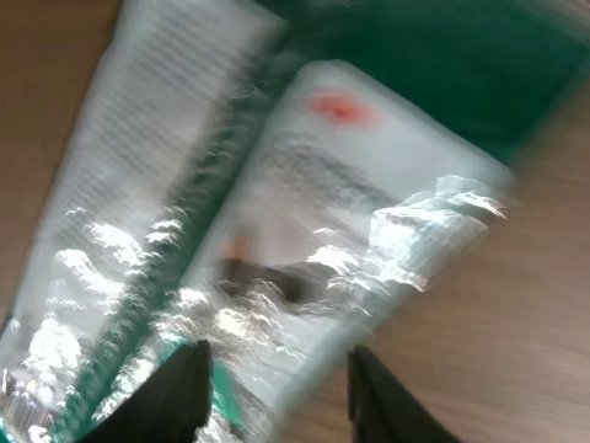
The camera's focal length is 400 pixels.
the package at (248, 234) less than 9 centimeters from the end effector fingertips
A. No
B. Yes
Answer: B
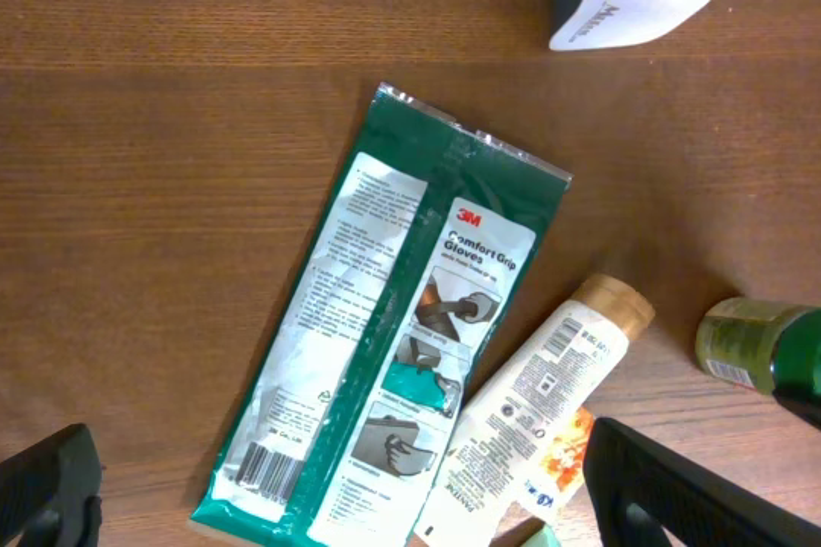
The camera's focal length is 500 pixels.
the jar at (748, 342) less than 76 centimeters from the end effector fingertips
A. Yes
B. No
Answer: A
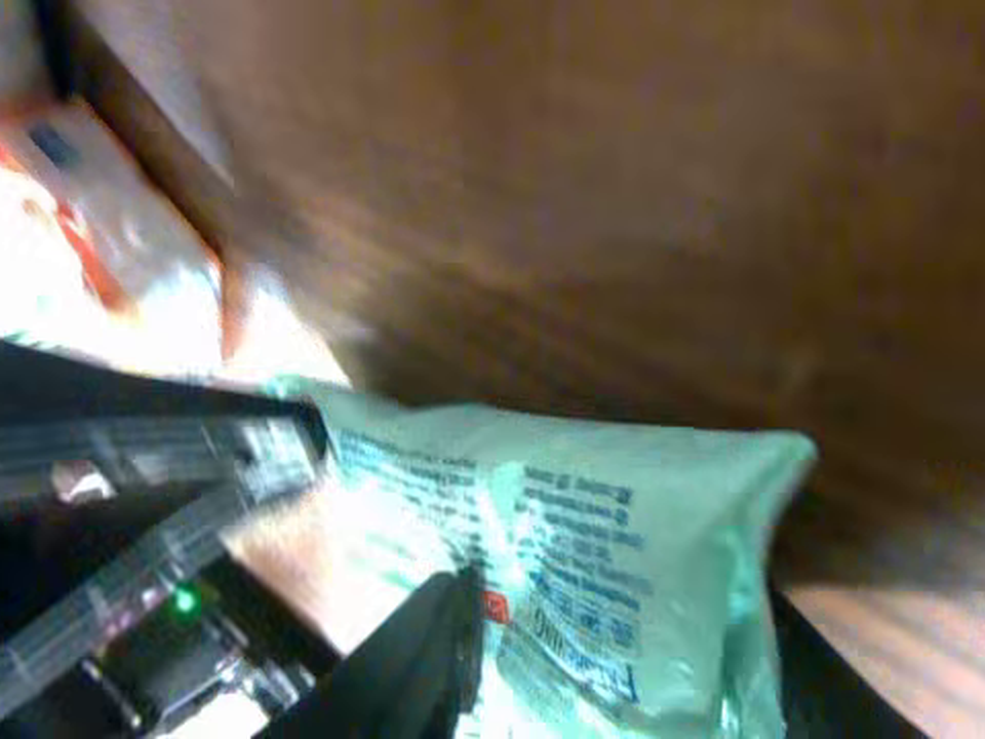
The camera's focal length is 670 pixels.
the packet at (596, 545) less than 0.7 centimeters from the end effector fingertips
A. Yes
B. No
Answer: B
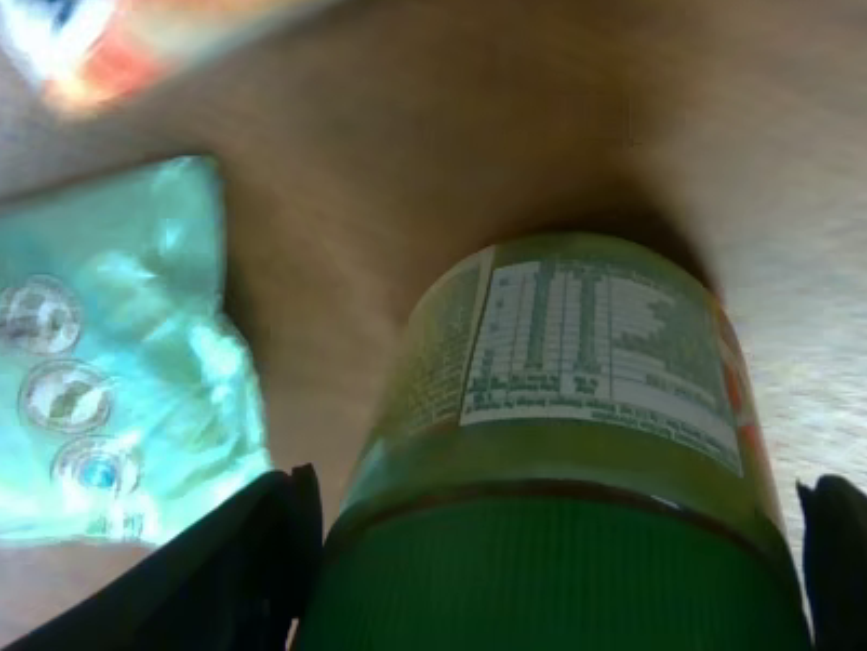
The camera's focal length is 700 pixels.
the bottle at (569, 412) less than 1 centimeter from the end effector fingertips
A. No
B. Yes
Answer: A
